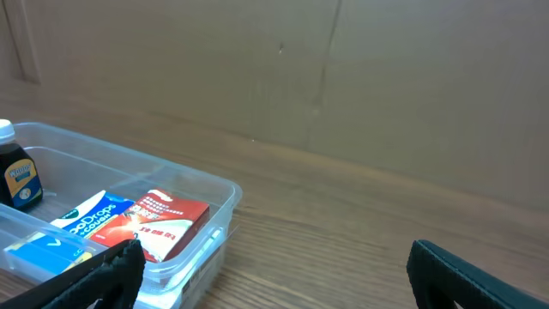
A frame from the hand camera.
**Question:** Could you figure out which of the surface at x=123, y=51 and the surface at x=303, y=284 is farther away? Format: JSON
**Answer:** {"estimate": "surface at x=123, y=51"}

**Question:** How far into the scene is the surface at x=230, y=150, counting from the camera in inches? Format: JSON
**Answer:** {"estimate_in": 23.7}

**Question:** Say whether the surface at x=469, y=98 is located less than 30 inches from the camera that shot this. Format: JSON
**Answer:** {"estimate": true}

**Question:** Compute the depth of the surface at x=451, y=248 in camera coordinates. Measure in inches. Format: JSON
**Answer:** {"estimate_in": 15.8}

**Question:** Give me the range from the camera to the surface at x=387, y=153. Measure in inches. Format: JSON
**Answer:** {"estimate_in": 23.6}

